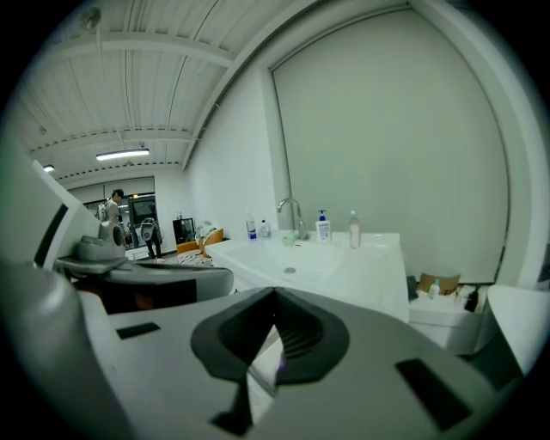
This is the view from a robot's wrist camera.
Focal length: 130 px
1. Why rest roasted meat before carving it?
Resting lets the juices settle so that less runs out when the meat is cut.
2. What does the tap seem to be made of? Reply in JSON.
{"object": "tap", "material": "metal"}
3. When you look at this picture and think about how far things are from the camera, which would you say is nearer, the sink at column 362, row 266 or the bottles at column 323, row 226?
sink
4. What's the distance from my viewpoint to the spot at column 187, row 113 in millimetres? Just the number.
1643
5. What is the depth value of the spot at column 269, row 278 in millimetres? Just the number.
355
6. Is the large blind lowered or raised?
The large blind is lowered.
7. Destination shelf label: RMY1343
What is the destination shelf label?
It's RMY1343.
8. Tell me how far into the scene the spot at column 350, row 261 sits, measured from the camera. (in millimetres) Just the number.
421
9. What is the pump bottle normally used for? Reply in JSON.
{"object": "pump bottle", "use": "dispensing liquid such as soap or lotion"}
